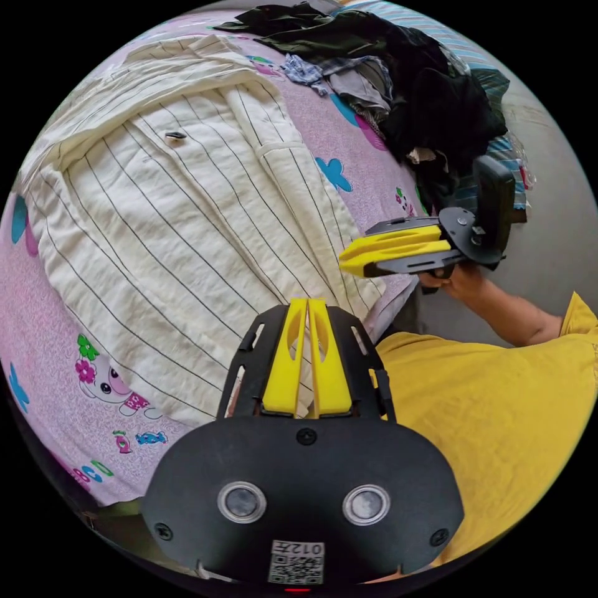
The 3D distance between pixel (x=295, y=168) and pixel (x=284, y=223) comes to 7.2 cm.
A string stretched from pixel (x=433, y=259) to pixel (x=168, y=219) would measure 23.5 cm.
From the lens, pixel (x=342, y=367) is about 7.6 cm away.
